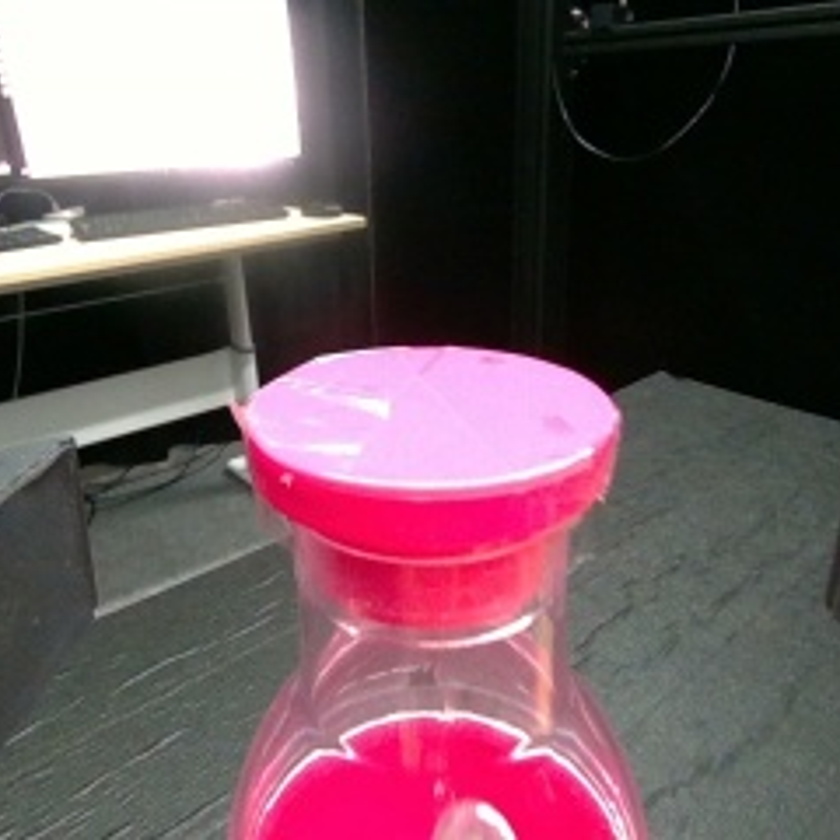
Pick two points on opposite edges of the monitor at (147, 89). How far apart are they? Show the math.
True size ≈ 59.2 cm
Endpoints: (5, 89), (292, 89)
Apparent size = 292 - 5 = 287 px
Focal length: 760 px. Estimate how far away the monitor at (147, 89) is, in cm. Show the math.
Depth = focal length · true size / apparent size = 760 · 59.2 / 287 = 156.8 cm
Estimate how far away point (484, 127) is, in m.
1.384
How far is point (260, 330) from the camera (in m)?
2.051
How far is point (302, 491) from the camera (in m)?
0.076
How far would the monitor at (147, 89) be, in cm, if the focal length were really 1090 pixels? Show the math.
Depth = focal length · true size / apparent size = 1090 · 59.2 / 287 = 224.8 cm
